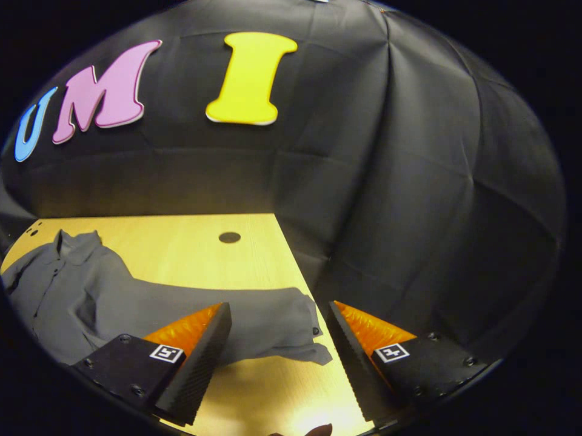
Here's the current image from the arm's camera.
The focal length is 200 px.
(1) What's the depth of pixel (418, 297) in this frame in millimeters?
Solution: Roughly 365 millimetres.
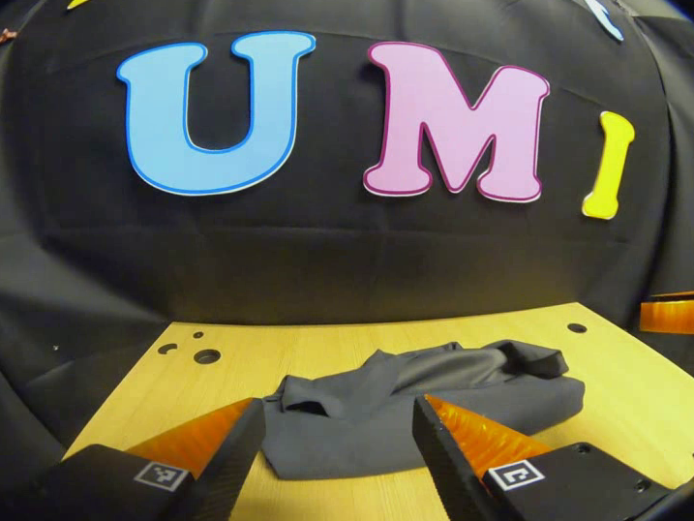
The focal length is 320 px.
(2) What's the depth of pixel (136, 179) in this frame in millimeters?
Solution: Roughly 426 millimetres.
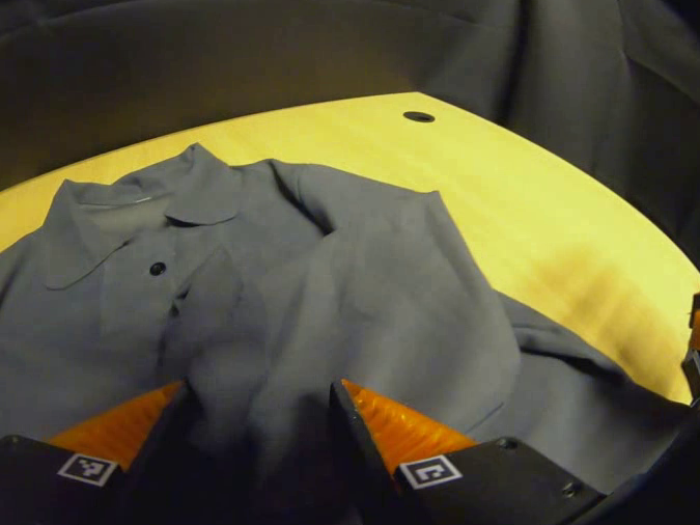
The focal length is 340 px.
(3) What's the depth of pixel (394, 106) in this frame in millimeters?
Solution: Roughly 510 millimetres.
